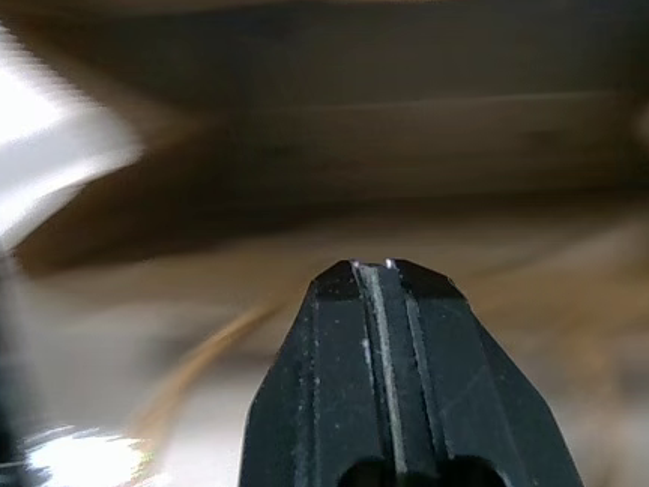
What's the straight distance from pixel [362, 280] over to pixel [377, 274] (metres)? Answer in a sentence.
=> The distance of pixel [362, 280] from pixel [377, 274] is about 0.003 m.
What depth would a depth sensor at the camera report for pixel [377, 274] (metres)? Answer in a sentence.
=> Along the camera's viewing axis, pixel [377, 274] is 0.081 m out.
I want to know how far pixel [410, 486] is from pixel [355, 325]. I need it in metres. Answer in a sentence.
=> Pixel [410, 486] and pixel [355, 325] sit about 0.019 m from each other.
How far away does pixel [439, 463] sit from the point where this was shot (metres)? Answer in a sentence.
=> The picture puts pixel [439, 463] at a depth of 0.058 m.
Tell me which of pixel [175, 384] and pixel [355, 325] sits nearer to the lens. Answer in a sentence.
=> Measured from the camera, the closer of pixel [175, 384] and pixel [355, 325] is pixel [355, 325].
What is the depth value of pixel [410, 486] (metres)? Answer in a sentence.
=> Looking through the camera, pixel [410, 486] is about 0.058 m away.
Camera-to-pixel [362, 280] range (metres)? Answer in a sentence.
=> In this image, the depth of pixel [362, 280] is roughly 0.079 m.
Could you estimate how far pixel [430, 373] is from the camera (metres)? Answer in a sentence.
=> The camera sees pixel [430, 373] at a depth of 0.065 m.
